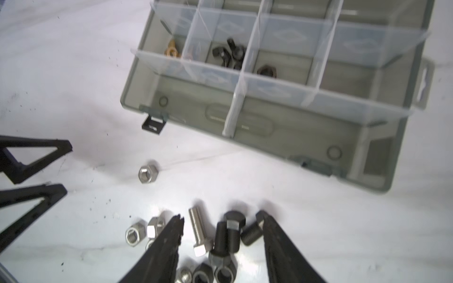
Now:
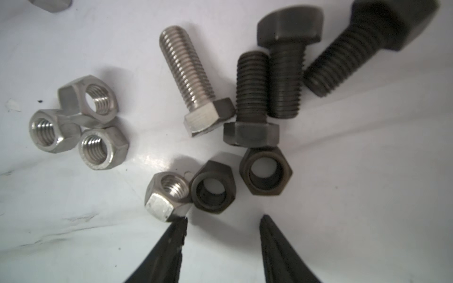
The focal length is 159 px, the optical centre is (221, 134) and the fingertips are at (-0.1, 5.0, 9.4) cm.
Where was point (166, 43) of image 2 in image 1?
[191, 213]
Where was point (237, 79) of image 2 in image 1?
[216, 232]
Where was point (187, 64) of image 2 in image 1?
[198, 224]
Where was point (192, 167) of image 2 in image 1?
[194, 264]
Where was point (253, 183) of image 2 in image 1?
[219, 279]
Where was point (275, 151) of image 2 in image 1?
[228, 267]
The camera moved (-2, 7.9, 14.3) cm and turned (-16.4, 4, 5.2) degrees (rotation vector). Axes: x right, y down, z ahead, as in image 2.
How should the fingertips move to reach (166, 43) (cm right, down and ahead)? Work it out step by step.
Same point in image 1: (191, 213)
Lens distortion: small, but non-square pixels can throw off triangulation
Depth by eye ≈ 7.7 cm
Right of the camera ≈ -2.6 cm
Down from the camera ≈ -4.1 cm
From the fingertips = (right, down, depth) − fingertips = (-2.6, -4.1, 7.7) − (-0.1, 5.0, 9.4) = (-2.5, -9.1, -1.7) cm
Between the fingers? no
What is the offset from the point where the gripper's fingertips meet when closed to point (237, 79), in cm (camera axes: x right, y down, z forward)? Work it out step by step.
Same point in image 1: (216, 232)
Lens distortion: small, but non-square pixels can throw off triangulation
Depth by eye ≈ 7.6 cm
Right of the camera ≈ 0.8 cm
Down from the camera ≈ -2.4 cm
From the fingertips = (right, down, depth) − fingertips = (0.8, -2.4, 7.6) − (-0.1, 5.0, 9.4) = (0.9, -7.4, -1.8) cm
Between the fingers? no
